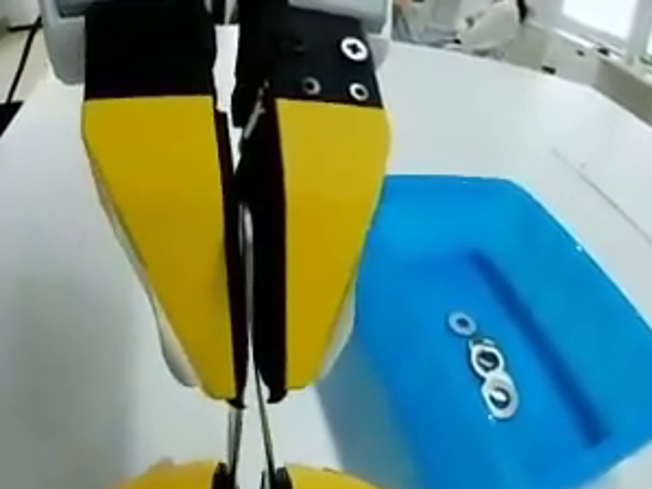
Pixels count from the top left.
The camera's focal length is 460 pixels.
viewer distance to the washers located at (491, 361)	0.211 m
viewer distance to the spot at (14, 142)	0.305 m
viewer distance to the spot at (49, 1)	0.065 m
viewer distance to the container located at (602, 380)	0.196 m
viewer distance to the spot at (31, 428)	0.139 m
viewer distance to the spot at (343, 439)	0.169 m
